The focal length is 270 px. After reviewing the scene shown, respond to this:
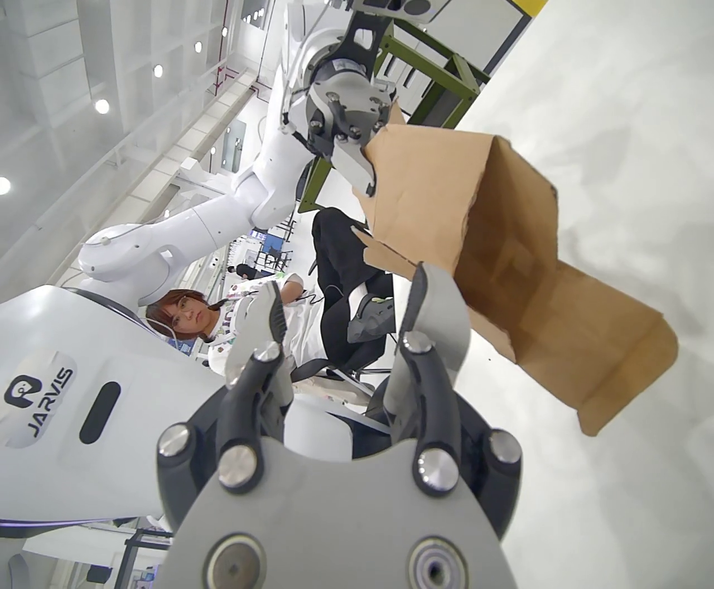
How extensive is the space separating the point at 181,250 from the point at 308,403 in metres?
0.394

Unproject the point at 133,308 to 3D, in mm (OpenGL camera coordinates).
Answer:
(-365, -48, -429)

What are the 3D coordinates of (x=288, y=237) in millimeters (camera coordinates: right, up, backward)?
(-1248, 862, -5358)

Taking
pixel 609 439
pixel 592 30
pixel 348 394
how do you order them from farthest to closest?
pixel 348 394 → pixel 592 30 → pixel 609 439

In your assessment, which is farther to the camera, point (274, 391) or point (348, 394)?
point (348, 394)

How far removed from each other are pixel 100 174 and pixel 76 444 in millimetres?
5544

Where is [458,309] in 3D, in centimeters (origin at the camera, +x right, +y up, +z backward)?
(3.7, -1.0, -8.9)

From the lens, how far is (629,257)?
0.196 meters

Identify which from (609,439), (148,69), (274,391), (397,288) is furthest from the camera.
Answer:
(148,69)

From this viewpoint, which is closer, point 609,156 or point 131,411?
point 609,156

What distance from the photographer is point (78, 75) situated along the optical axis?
3105 millimetres

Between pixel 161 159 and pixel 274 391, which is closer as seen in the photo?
pixel 274 391

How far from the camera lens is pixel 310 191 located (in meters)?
1.042

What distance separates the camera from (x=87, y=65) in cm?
324.0

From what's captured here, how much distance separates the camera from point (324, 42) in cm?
24.4

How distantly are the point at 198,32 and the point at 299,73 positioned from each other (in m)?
6.739

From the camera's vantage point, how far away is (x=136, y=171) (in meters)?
4.636

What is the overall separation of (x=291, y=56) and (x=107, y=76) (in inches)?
214.48

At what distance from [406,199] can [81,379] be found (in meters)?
0.390

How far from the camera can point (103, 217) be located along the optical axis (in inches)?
166.72

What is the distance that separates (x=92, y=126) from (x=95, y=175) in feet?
2.329

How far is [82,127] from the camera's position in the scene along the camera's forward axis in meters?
3.455

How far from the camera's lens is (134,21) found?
3.382 meters
